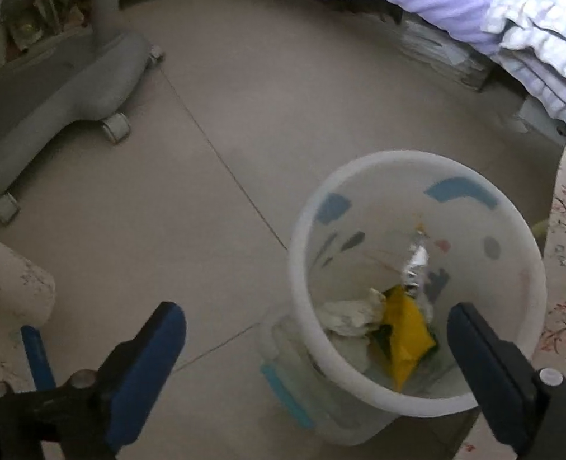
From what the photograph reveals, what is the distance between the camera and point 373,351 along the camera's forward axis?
296mm

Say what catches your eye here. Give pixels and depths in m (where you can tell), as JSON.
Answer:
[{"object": "white plastic trash bin", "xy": [416, 397]}, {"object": "grey wheeled chair", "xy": [50, 86], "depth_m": 0.618}]

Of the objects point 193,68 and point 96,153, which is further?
point 193,68

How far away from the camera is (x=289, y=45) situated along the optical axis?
2.824 ft

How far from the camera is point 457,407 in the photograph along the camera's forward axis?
0.517 feet

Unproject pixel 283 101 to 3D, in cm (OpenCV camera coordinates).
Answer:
(-0.2, -28.5, 73.0)

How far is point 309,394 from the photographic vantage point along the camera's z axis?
0.323 meters

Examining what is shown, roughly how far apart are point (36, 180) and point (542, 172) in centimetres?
117.1

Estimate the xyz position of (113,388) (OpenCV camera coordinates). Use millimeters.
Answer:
(-41, 37, 68)

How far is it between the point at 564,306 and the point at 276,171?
0.524 m

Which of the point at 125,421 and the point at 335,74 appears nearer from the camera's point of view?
the point at 125,421

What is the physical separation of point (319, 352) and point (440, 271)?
0.184 meters

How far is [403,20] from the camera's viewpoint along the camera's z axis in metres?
0.764

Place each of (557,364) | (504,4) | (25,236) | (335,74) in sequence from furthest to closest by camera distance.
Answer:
(335,74) → (25,236) → (504,4) → (557,364)

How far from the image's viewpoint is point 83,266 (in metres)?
0.527

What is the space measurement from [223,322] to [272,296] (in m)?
0.083

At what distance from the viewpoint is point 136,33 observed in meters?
0.732

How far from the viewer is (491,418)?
6.8cm
